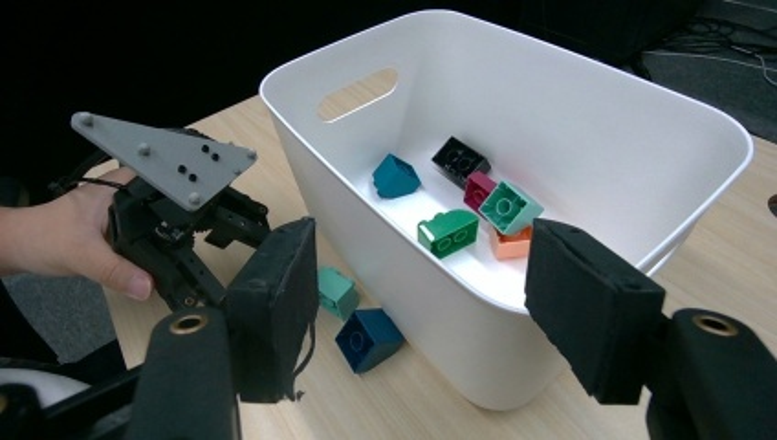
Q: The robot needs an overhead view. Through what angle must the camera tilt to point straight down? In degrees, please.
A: 42 degrees
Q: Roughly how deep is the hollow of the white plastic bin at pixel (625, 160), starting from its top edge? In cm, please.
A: 14.2 cm
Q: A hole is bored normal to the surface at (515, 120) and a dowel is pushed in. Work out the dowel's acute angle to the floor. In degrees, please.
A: 3 degrees
